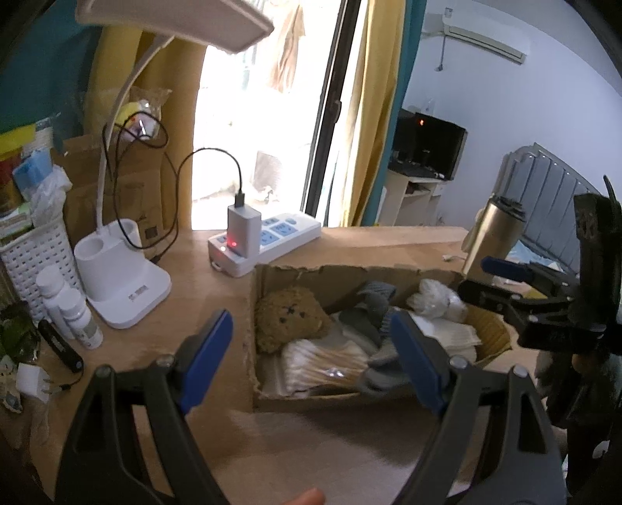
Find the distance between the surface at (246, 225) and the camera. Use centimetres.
26.9 cm.

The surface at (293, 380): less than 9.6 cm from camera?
No.

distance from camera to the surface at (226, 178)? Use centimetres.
160.9 cm.

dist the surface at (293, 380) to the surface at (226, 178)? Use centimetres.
170.3 cm.

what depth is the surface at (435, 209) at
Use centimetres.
175.3 cm.

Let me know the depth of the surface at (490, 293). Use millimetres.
129 mm.

